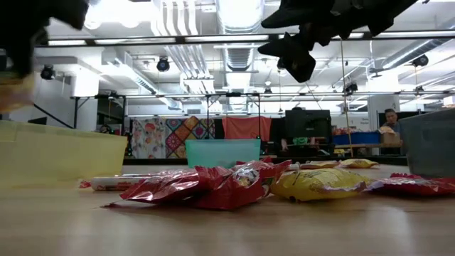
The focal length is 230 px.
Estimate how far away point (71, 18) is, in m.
0.356
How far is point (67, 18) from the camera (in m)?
0.359
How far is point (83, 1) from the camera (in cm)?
34.9
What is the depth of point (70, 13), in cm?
33.9
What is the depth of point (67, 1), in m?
0.336
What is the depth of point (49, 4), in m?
0.330
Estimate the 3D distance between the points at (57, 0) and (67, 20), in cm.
4.0
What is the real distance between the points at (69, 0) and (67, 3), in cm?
0.6
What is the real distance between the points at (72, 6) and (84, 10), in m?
0.015
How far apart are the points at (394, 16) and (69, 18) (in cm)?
52.4
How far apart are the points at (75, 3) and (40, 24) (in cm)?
6.1
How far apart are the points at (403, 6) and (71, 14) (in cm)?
50.7
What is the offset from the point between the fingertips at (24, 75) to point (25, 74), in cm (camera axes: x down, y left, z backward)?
0.0, -0.4, 0.3
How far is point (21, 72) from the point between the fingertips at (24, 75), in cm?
0.6
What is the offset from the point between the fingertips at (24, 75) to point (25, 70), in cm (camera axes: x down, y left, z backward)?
-0.5, -0.5, 0.4
